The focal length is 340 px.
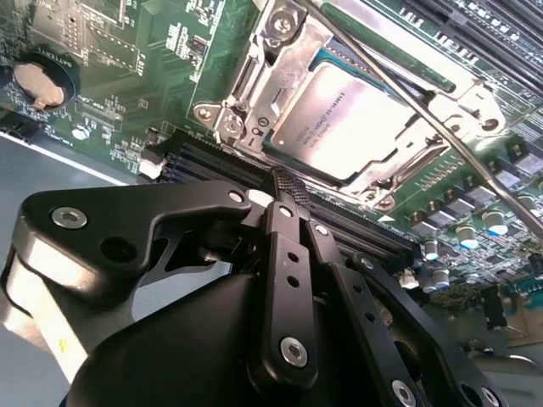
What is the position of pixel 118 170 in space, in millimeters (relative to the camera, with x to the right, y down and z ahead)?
(-82, -17, 180)

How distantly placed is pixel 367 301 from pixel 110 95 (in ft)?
0.429

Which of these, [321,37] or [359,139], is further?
[359,139]

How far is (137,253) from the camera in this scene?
2.79 inches

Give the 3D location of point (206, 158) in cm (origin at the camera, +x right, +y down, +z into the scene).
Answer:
(-3.0, -2.0, 15.6)

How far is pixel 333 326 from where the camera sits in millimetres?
85

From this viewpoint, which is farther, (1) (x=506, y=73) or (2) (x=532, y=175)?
(2) (x=532, y=175)

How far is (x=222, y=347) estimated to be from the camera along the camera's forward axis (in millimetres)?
65

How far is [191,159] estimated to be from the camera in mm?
157

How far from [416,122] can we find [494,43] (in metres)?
0.031

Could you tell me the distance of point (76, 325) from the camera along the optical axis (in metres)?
0.061

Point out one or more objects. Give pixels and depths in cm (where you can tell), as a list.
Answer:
- coin battery (37,80): 13.7 cm
- cpu cover (285,63): 11.1 cm
- thin metal lever rod (424,114)

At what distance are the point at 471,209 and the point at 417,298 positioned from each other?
94mm

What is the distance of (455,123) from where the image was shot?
118 mm

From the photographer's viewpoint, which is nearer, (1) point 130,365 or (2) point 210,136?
(1) point 130,365

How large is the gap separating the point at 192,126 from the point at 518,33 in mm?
120

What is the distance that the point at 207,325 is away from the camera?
0.068 metres

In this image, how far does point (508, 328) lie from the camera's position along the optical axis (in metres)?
0.185
